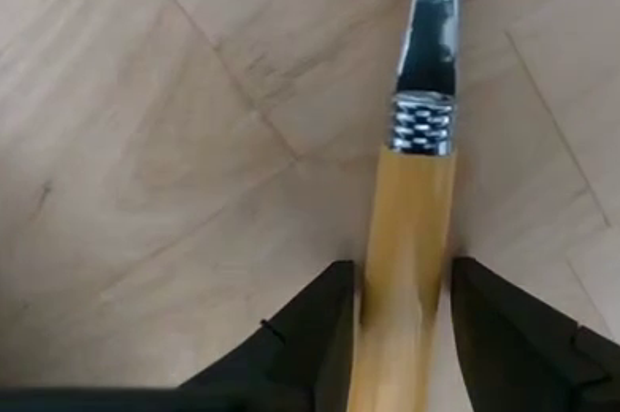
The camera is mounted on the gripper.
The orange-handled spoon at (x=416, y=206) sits 23 millimeters from the gripper's fingertips.
